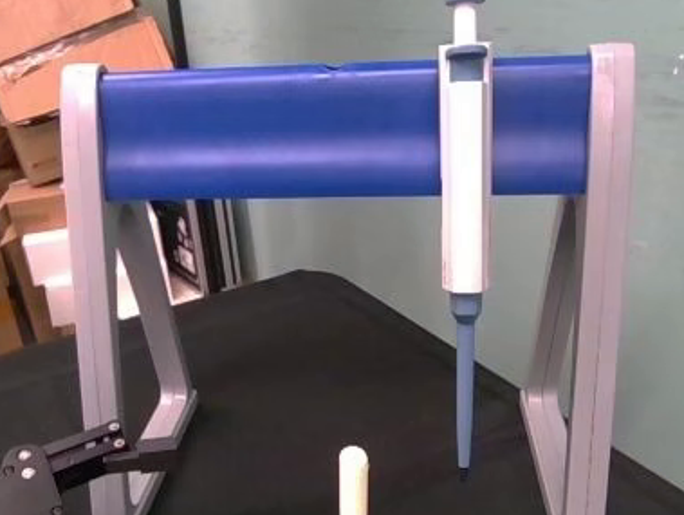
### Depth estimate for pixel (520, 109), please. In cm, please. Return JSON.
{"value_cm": 37.1}

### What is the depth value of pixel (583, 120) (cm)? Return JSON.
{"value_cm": 36.9}

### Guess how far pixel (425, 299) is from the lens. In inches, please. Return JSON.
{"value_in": 45.9}

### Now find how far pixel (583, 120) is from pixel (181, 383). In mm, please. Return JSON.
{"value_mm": 342}

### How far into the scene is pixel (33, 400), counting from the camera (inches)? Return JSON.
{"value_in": 22.8}

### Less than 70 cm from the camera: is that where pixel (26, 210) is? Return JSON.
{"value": false}

